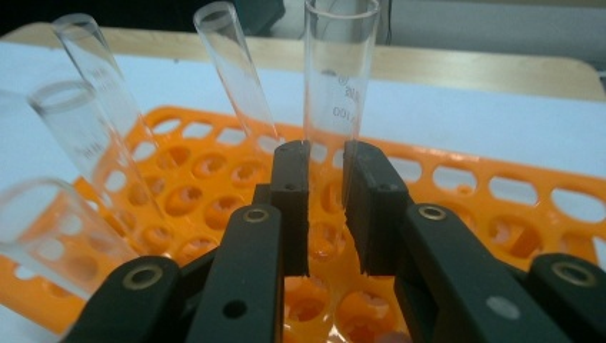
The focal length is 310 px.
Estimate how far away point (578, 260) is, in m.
0.06
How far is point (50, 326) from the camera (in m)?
0.11
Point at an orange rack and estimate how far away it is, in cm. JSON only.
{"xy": [495, 212], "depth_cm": 12.0}
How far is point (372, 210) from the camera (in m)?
0.08
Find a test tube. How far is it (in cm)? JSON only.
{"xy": [215, 17], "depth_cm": 10.6}
